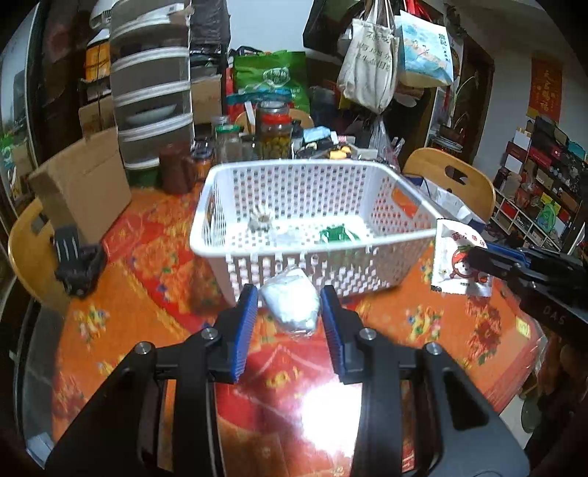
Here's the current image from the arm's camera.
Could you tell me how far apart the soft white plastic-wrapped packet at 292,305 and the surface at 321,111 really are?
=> around 1239 millimeters
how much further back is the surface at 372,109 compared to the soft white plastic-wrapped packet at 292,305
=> around 682 millimeters
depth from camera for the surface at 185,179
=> around 497 millimeters
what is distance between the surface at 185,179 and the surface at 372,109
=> around 764 millimeters
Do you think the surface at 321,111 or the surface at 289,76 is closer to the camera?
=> the surface at 289,76
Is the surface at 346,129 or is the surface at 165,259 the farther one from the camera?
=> the surface at 346,129
